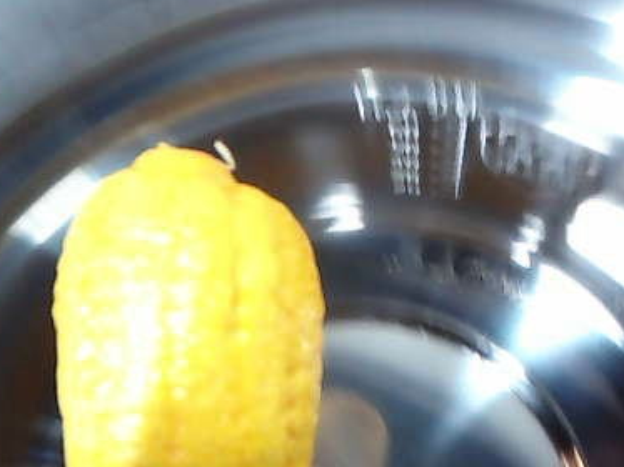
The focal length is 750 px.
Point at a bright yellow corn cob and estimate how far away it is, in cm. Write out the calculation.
Position in the image: (191, 296)
Edges: (65, 446), (311, 446)
Size in pixels = 311 − 65 = 246 px
Actual size ≈ 3.6 cm
Depth = focal length × actual size ÷ size in pixels = 750 × 3.6 ÷ 246 = 11.0 cm
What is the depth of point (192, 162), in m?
0.113
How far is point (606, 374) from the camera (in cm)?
22.7
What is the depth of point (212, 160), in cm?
11.7
